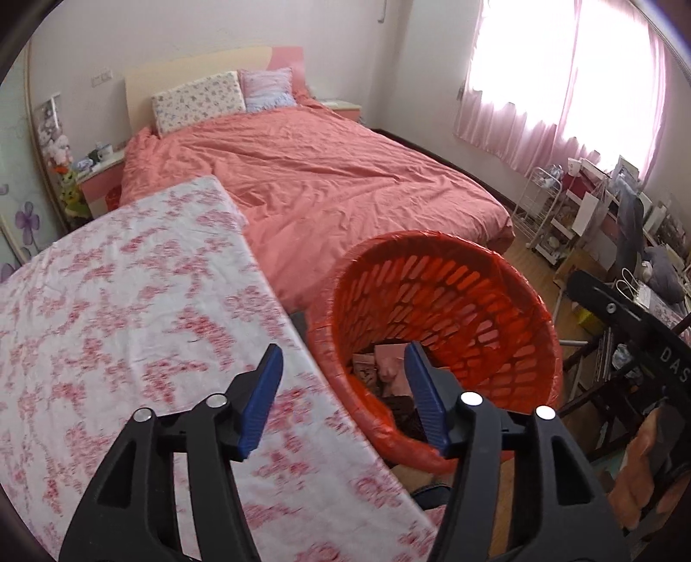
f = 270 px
How much distance separates the camera from pixel x=393, y=462? 0.156 m
How much distance separates the camera from pixel x=477, y=480? 0.042 m
How much distance separates the camera from pixel x=172, y=269? 0.233 m
